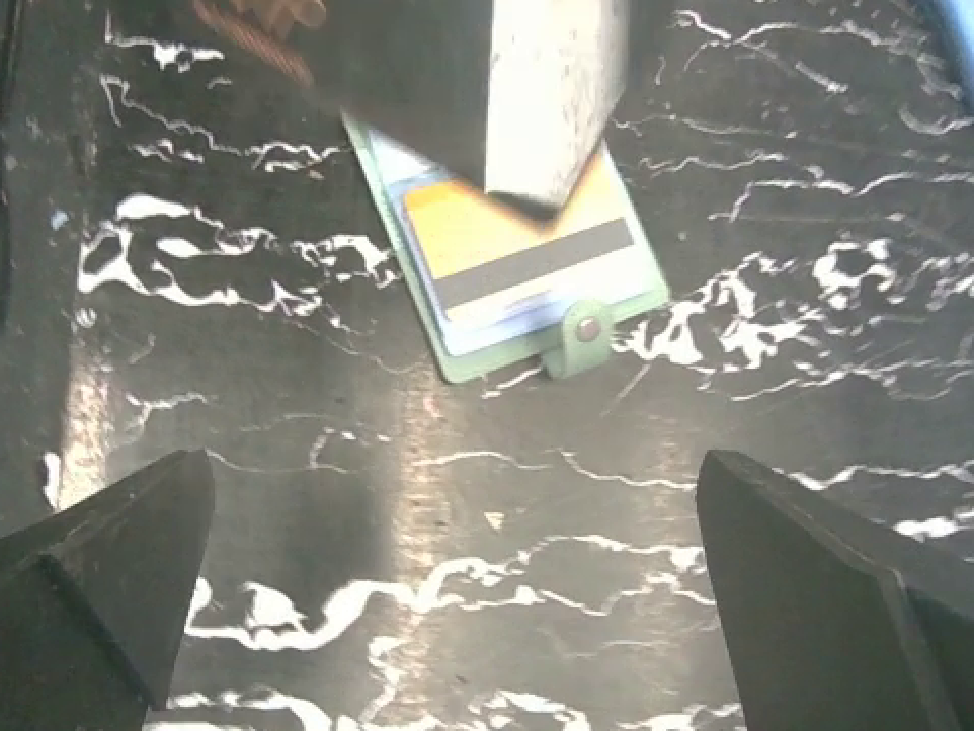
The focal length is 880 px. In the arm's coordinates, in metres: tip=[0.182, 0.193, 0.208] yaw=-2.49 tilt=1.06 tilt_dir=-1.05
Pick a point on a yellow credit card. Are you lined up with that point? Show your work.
Yellow credit card: at (497, 256)
Spot straight below the gripper: (338, 495)
Offset right in the image: about 0.060 m
Offset up in the image: about 0.094 m
Image right, in the arm's axes = (cos(yaw), sin(yaw)) = (cos(-2.49), sin(-2.49)) = (-0.795, -0.606)
Image up, in the arm's axes = (-sin(yaw), cos(yaw)) = (0.606, -0.795)
Move = offset right * image right + offset up * image up = 0.060 * (-0.795, -0.606) + 0.094 * (0.606, -0.795) = (0.009, -0.111) m
New position = tip + move = (0.182, 0.193) + (0.009, -0.111) = (0.191, 0.082) m
Distance to move = sqrt(0.009^2 + (-0.111)^2) = 0.111 m
Lined up (within 0.02 m)? 0.111 >= 0.02, so no
